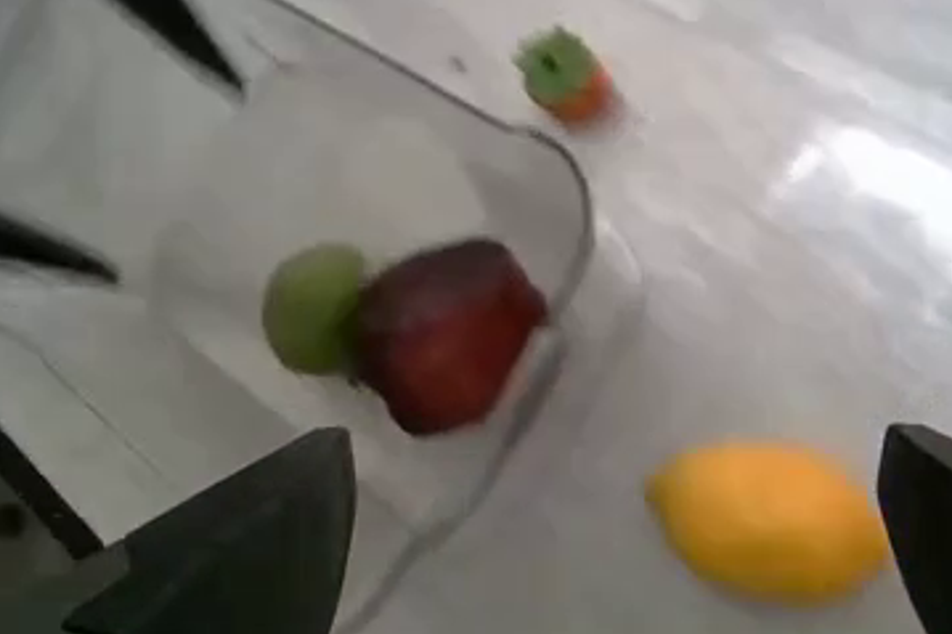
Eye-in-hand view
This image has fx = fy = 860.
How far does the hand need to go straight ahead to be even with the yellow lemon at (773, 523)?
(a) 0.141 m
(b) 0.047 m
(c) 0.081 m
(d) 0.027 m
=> a
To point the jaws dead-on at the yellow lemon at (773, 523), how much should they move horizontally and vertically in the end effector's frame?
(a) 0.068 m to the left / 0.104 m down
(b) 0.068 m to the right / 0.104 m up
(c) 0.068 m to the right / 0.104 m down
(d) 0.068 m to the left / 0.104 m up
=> c
